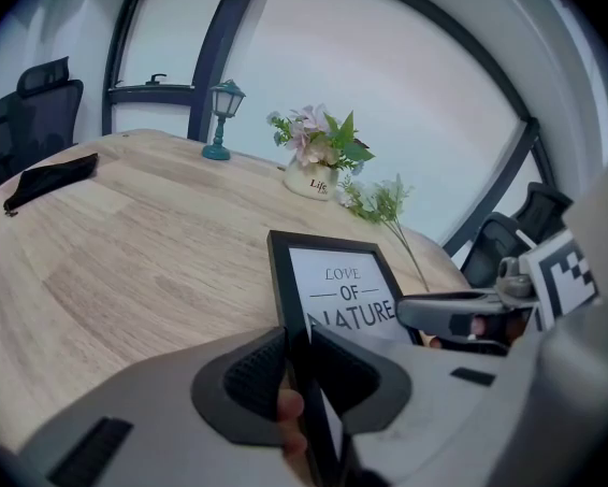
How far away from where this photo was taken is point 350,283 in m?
0.150

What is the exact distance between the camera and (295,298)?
0.121 meters

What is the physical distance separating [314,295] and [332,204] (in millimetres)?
287

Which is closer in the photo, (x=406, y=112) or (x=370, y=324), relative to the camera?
(x=370, y=324)

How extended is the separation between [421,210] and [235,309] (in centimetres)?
106.6

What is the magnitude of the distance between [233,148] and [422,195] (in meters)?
1.053

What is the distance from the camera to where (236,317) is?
0.116 m

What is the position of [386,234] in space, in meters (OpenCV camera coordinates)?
(0.205, -0.022, 0.379)

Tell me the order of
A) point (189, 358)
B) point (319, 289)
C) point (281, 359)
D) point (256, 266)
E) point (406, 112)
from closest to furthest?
point (189, 358)
point (281, 359)
point (319, 289)
point (256, 266)
point (406, 112)

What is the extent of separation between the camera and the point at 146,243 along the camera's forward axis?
12.2 cm

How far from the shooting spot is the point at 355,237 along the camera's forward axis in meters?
0.299

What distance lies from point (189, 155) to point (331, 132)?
0.328 m

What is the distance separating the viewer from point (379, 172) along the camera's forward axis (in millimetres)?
744

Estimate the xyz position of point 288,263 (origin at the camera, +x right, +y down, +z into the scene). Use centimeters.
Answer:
(-1.3, 1.7, 13.3)

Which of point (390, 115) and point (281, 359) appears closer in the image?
point (281, 359)

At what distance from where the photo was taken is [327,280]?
0.142 meters

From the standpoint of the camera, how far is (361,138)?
25.85 inches

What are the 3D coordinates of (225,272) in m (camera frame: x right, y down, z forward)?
(-0.075, 0.028, 0.142)

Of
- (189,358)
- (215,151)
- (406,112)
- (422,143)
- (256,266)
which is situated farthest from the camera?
(422,143)

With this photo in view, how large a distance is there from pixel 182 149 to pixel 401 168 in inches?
35.79

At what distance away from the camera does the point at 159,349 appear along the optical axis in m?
0.073

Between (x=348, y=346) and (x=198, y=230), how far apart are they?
18.3cm

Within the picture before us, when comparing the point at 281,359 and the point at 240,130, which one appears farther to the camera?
the point at 240,130
